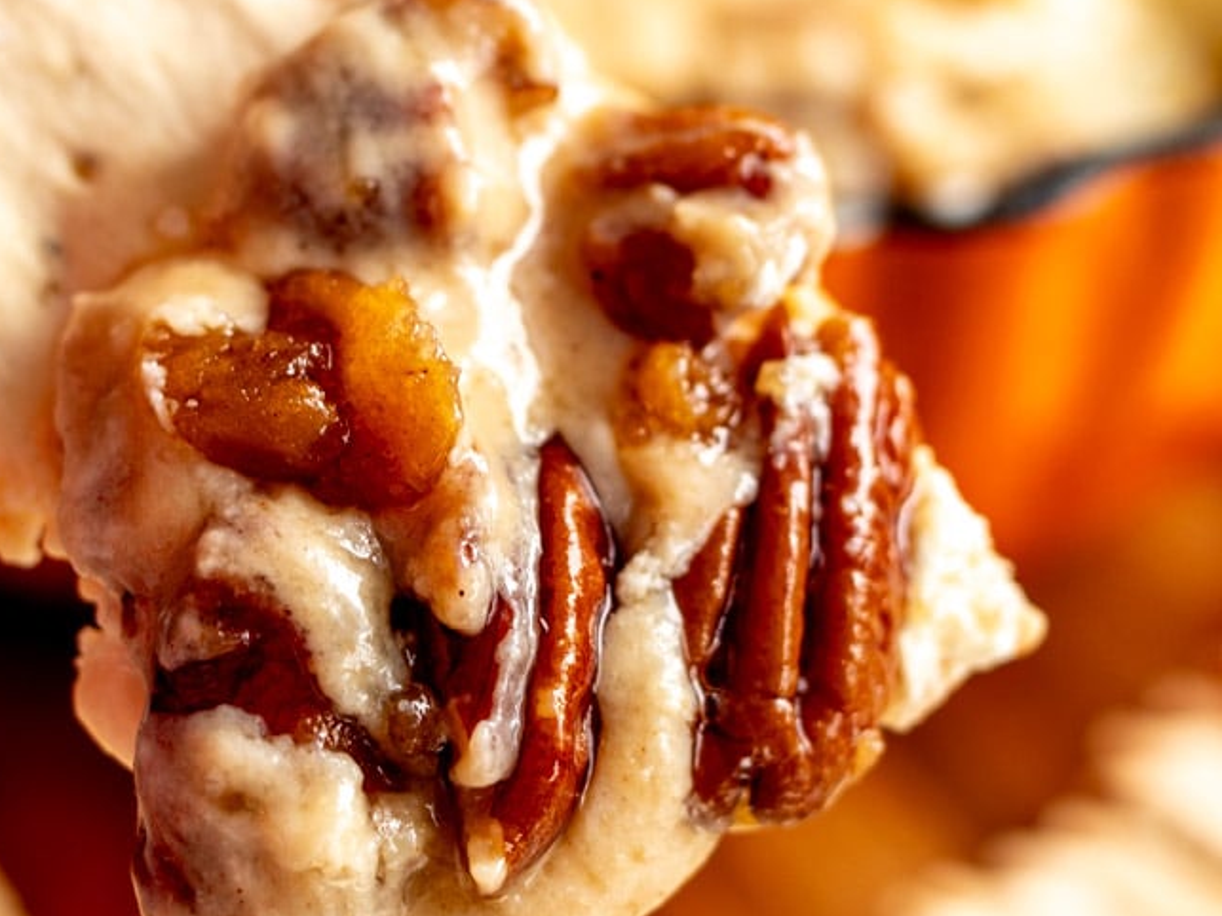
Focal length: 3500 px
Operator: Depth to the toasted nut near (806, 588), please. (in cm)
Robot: 16 cm
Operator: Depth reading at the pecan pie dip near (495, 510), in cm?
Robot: 16 cm
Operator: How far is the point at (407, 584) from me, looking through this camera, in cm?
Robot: 16 cm
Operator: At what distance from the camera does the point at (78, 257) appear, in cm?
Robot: 17 cm
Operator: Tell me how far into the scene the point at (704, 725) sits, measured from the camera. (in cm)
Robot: 16 cm
